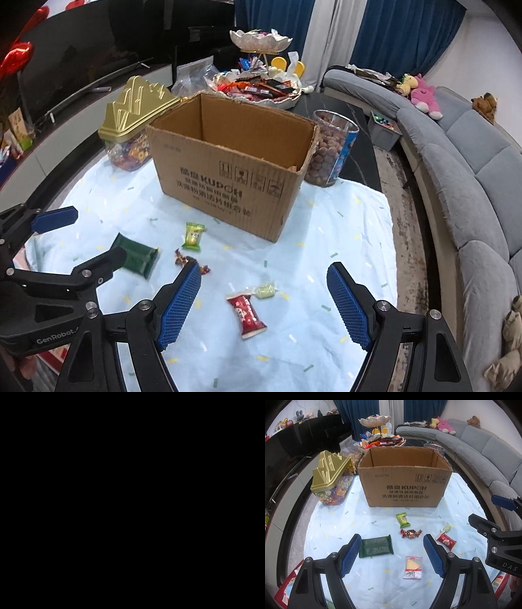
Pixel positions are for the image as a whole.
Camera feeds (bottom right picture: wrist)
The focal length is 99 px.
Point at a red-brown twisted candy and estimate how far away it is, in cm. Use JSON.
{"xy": [410, 533], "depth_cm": 24.7}
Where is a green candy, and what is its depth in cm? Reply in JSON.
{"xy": [402, 519], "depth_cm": 27.6}
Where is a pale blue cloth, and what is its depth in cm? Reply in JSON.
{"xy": [377, 585], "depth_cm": 18.5}
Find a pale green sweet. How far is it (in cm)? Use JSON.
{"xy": [446, 527], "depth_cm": 25.9}
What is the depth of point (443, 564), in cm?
6.3
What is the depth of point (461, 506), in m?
0.307
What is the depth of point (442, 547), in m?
0.083
